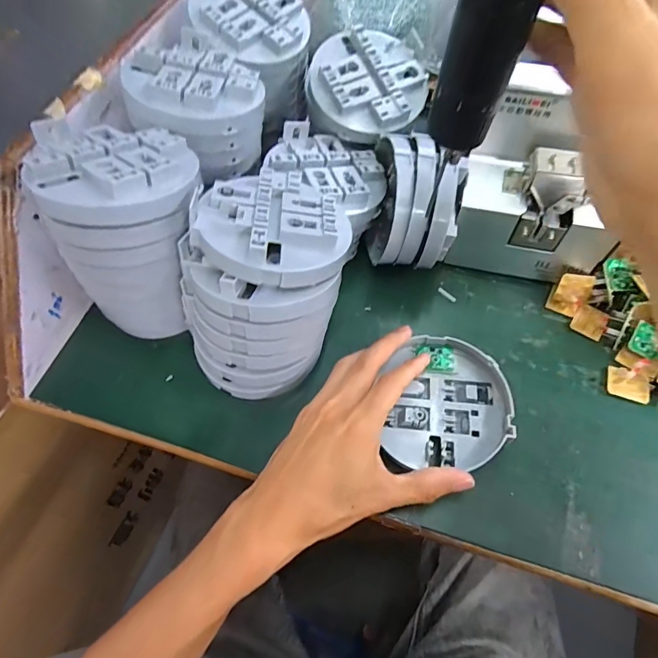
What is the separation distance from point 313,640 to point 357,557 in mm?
183

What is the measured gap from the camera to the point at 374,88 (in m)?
0.37

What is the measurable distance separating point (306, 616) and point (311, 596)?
0.04 m

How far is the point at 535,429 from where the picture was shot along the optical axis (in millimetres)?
328

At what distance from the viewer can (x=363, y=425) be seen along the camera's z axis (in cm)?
27.6

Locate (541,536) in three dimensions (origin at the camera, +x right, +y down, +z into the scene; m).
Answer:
(0.143, 0.140, 0.287)

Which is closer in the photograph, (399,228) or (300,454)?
(300,454)

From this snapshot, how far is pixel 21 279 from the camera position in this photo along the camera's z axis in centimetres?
31.1

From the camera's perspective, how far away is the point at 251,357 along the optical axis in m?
0.29

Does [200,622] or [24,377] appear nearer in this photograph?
[200,622]

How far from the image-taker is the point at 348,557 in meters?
0.93

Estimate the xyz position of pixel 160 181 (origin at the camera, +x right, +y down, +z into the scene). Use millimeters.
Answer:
(-104, -92, 265)

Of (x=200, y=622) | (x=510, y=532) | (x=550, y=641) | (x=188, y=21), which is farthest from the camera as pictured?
(x=550, y=641)

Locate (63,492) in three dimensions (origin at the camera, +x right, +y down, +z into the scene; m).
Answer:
(-0.373, 0.230, 0.599)

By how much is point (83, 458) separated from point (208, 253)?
0.50m

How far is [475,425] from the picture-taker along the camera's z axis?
0.31 meters

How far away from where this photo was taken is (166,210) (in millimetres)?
269

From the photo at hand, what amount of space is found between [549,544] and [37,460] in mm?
564

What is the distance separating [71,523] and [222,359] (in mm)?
521

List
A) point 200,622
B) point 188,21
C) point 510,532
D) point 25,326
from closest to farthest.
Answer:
1. point 200,622
2. point 510,532
3. point 25,326
4. point 188,21

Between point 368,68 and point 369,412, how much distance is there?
29.5cm

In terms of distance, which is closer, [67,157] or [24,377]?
[67,157]

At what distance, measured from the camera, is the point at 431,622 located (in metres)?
0.46
